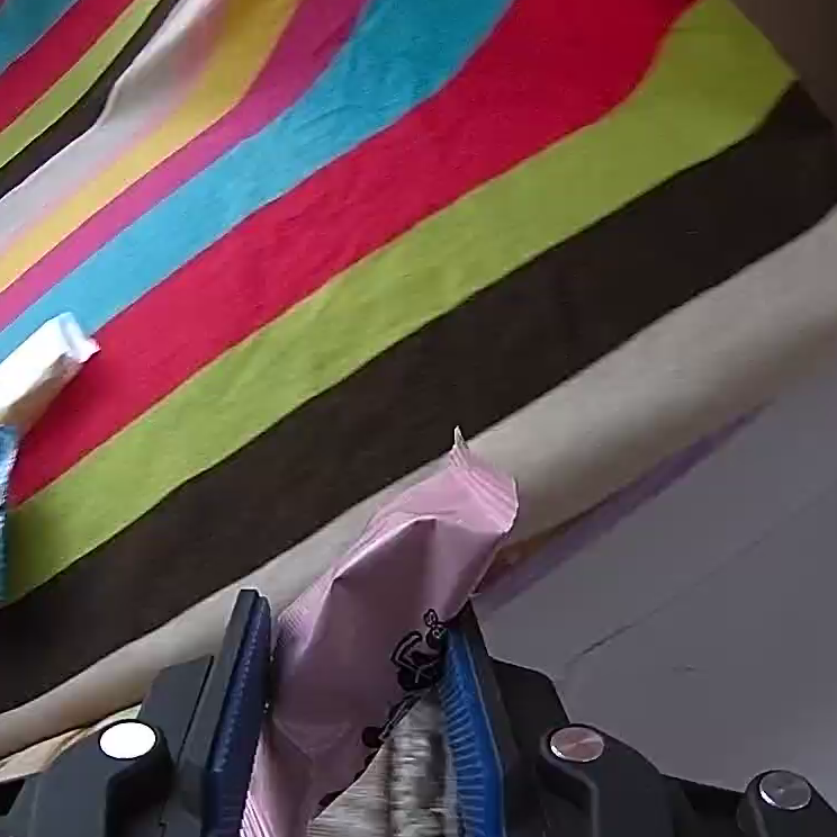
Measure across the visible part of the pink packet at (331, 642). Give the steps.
Real size ≈ 2.7 cm
Edge pixels: (288, 607), (409, 707)
Apparent size = √((409 - 288)² + (707 - 607)²) = 157 px
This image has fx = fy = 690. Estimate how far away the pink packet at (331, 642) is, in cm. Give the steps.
Distance from the camera = focal length · real size / apparent size = 690 · 2.7 / 157 = 11.9 cm
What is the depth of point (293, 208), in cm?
27.2
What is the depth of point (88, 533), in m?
0.238
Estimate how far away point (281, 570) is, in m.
0.192
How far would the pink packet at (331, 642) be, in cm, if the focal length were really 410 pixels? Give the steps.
Distance from the camera = focal length · real size / apparent size = 410 · 2.7 / 157 = 7.1 cm
